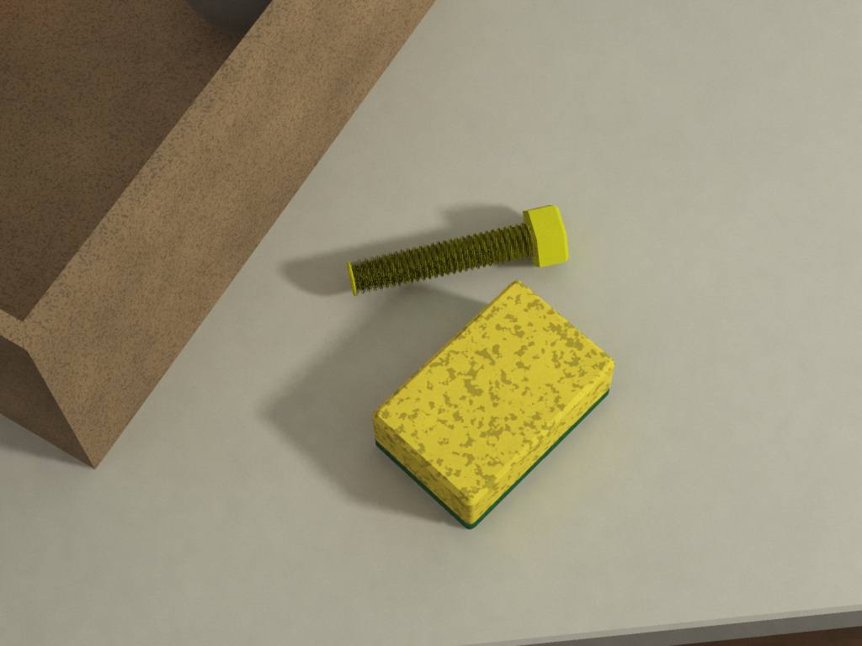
Question: Estimate how far from the lens the sponge at x=492, y=403 is. Measure in inches. Digits only.
Answer: 26.1

Question: How far does the camera sit from the bolt at x=468, y=252? Measure in inches. Digits only.
Answer: 27.8

Question: camera to the surface at x=270, y=445 distance pls
Measure in inches. Digits only.
Answer: 27.2

Question: Estimate how far the sponge at x=492, y=403 lies from the bolt at x=468, y=252 in the physical scene. Measure in inches. Digits only.
Answer: 3.0

Question: Distance of the surface at x=574, y=408 from the lens? Measure in inches. Digits only.
Answer: 26.3

Question: Could you check if the surface at x=647, y=274 is closer to the camera than 12 in?
Answer: no

